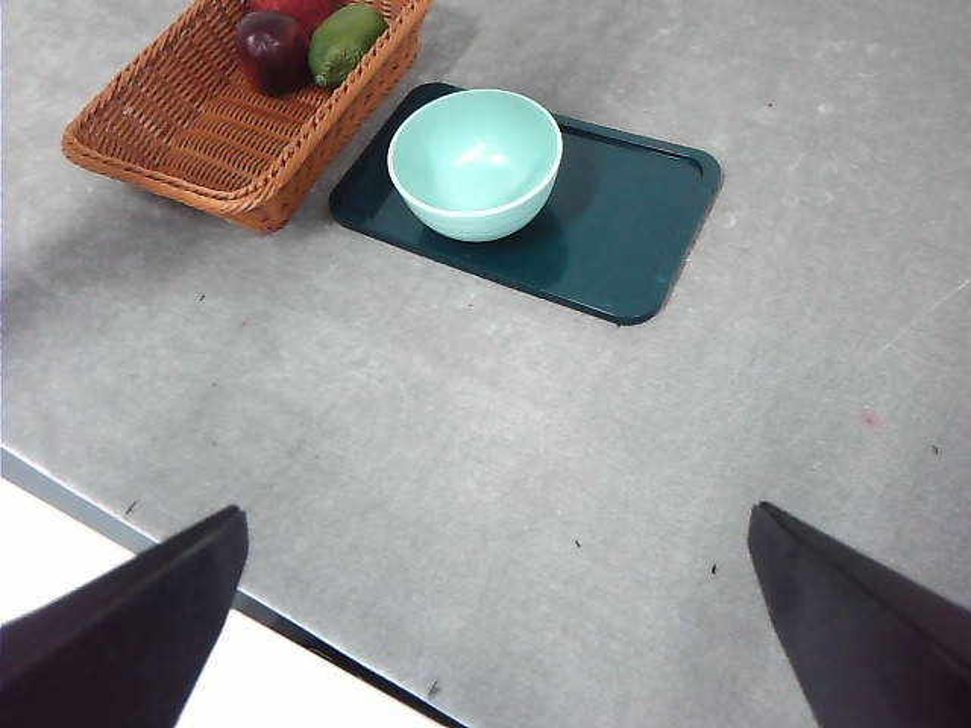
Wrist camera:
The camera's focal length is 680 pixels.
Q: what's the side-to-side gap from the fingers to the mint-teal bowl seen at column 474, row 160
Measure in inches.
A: left: 0.7 in
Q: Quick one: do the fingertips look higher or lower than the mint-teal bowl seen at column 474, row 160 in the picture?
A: lower
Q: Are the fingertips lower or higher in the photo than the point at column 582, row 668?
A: higher
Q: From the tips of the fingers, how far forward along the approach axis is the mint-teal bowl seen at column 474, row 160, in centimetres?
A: 43.1 cm
